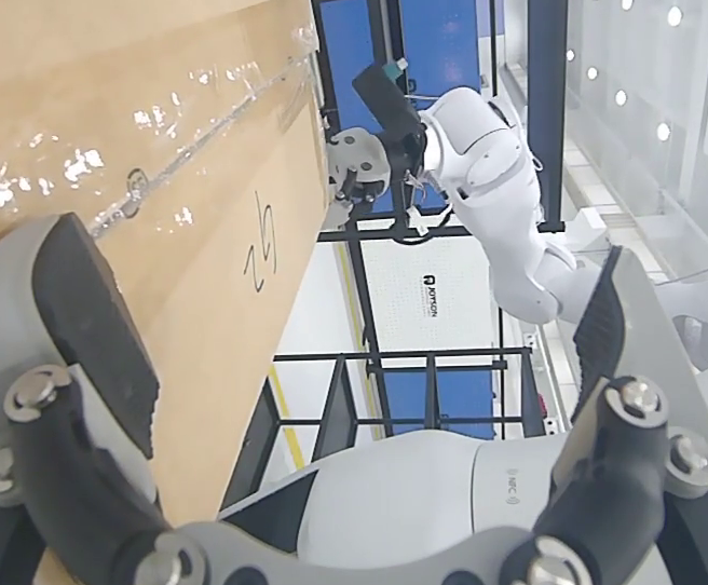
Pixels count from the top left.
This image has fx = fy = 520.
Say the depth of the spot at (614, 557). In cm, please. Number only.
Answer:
6.5
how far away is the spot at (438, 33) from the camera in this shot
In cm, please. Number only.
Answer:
289.9
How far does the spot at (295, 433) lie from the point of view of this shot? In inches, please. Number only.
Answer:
95.9
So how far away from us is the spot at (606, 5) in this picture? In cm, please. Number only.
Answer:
520.4
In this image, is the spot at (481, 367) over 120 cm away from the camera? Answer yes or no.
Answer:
yes
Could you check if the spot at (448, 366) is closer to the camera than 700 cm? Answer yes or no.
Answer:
yes
